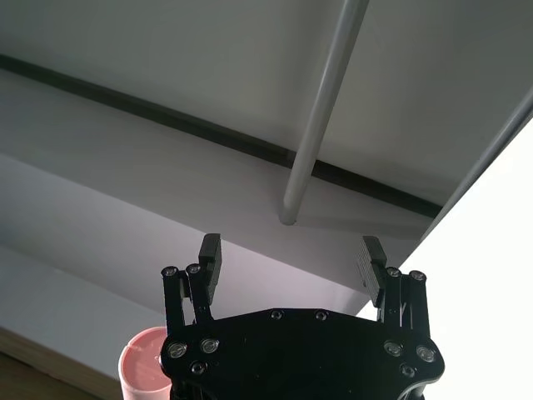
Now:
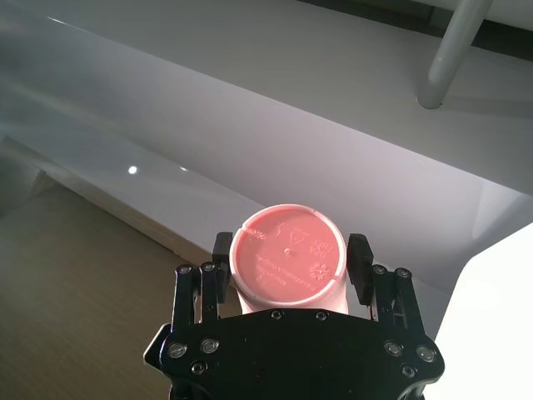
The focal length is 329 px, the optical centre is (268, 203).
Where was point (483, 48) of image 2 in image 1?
[320, 178]
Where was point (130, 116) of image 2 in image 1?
[4, 222]
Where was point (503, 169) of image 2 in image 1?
[339, 271]
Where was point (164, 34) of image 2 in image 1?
[56, 152]
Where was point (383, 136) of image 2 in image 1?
[252, 247]
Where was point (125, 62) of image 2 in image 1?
[9, 174]
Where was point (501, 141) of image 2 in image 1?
[337, 249]
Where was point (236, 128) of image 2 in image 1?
[125, 238]
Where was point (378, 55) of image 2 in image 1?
[248, 181]
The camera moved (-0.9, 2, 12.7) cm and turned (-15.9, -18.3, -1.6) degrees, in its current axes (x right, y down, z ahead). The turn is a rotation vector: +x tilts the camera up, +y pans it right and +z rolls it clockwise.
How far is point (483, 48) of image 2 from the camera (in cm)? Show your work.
In image 1: (320, 178)
Lens distortion: small
With the camera's turn undone = (320, 178) rotated by (15.9, 18.3, 1.6) degrees = (449, 75)
Disparity in x = 449 - 483 = -34 px
Pixels from centre = 449 - 268 = 181 px
Depth = (focal length * move right - pixels from centre * move ahead) / disparity = (329 * (-0.9) - 181 * 12.7) / (-34) = (-296.1 - 2298.7) / (-34) = -2594.8 / (-34) = 76.3 cm
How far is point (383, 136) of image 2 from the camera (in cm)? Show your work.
In image 1: (252, 247)
Lens distortion: small
With the camera's turn undone = (252, 247) rotated by (15.9, 18.3, 1.6) degrees = (360, 155)
Disparity in x = 360 - 383 = -23 px
Pixels from centre = 360 - 268 = 92 px
Depth = (focal length * move right - pixels from centre * move ahead) / disparity = (329 * (-0.9) - 92 * 12.7) / (-23) = (-296.1 - 1168.4) / (-23) = -1464.5 / (-23) = 63.7 cm
